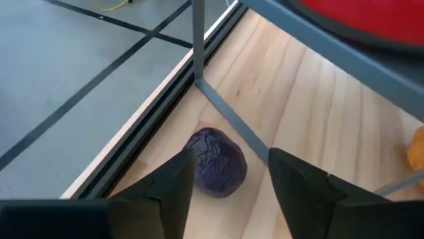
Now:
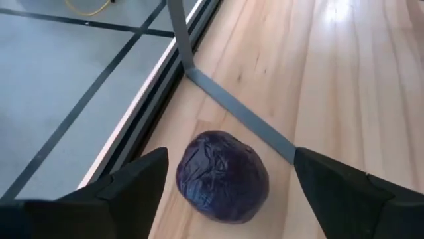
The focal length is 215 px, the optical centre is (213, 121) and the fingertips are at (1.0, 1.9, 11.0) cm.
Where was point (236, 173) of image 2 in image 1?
[225, 157]
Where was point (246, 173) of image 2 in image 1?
[231, 159]
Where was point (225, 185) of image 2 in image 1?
[216, 164]
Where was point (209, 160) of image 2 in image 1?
[207, 146]
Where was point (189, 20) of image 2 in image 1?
[207, 37]
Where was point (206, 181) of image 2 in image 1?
[203, 159]
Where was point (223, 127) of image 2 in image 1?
[219, 128]
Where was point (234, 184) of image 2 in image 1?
[222, 164]
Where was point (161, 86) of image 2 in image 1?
[174, 90]
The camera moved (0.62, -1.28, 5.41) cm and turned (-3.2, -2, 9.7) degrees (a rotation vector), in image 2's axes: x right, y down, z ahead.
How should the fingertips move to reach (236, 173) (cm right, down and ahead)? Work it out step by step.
In image 1: (225, 157)
Lens distortion: small
Without the rotation = (225, 157) rotated by (3.2, 2, -9.7) degrees = (237, 142)
Parallax in y = 142 - 173 = -31 px
Pixels from centre = 142 - 121 = 21 px
Depth = (focal length * move down - pixels from centre * move ahead) / parallax = (215 * (-1.28) - 21 * 5.41) / (-31) = (-275.2 - 113.61) / (-31) = -388.81 / (-31) = 12.5 cm
Right of the camera = (x - centre x) * depth / focal length = (236 - 213) * 12.5 / 215 = 1.3 cm
Down from the camera = (y - centre y) * depth / focal length = (173 - 121) * 12.5 / 215 = 3.0 cm
From the fingertips = (right, down, depth) - fingertips = (1.3, 3.0, 12.5) - (1.0, 1.9, 11.0) = (0.3, 1.1, 1.5) cm
Between the fingers? maybe
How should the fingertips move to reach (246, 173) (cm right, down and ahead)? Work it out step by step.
In image 1: (231, 159)
Lens distortion: small
Without the rotation = (231, 159) rotated by (3.2, 2, -9.7) degrees = (243, 143)
Parallax in y = 143 - 173 = -30 px
Pixels from centre = 143 - 121 = 22 px
Depth = (focal length * move down - pixels from centre * move ahead) / parallax = (215 * (-1.28) - 22 * 5.41) / (-30) = (-275.2 - 119.02) / (-30) = -394.22 / (-30) = 13.1 cm
Right of the camera = (x - centre x) * depth / focal length = (246 - 213) * 13.1 / 215 = 2.0 cm
Down from the camera = (y - centre y) * depth / focal length = (173 - 121) * 13.1 / 215 = 3.2 cm
From the fingertips = (right, down, depth) - fingertips = (2.0, 3.2, 13.1) - (1.0, 1.9, 11.0) = (1.0, 1.3, 2.1) cm
Between the fingers? no
